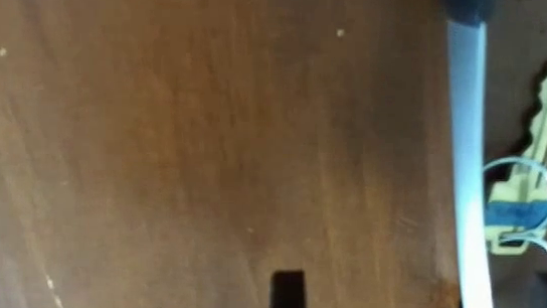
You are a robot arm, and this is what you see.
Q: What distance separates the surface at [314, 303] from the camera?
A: Approximately 18.8 centimeters.
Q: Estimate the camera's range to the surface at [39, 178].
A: Maybe 16.7 centimeters.
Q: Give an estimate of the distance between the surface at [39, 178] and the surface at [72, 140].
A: It's about 1.2 centimeters.
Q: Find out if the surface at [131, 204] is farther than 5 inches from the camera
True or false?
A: True.
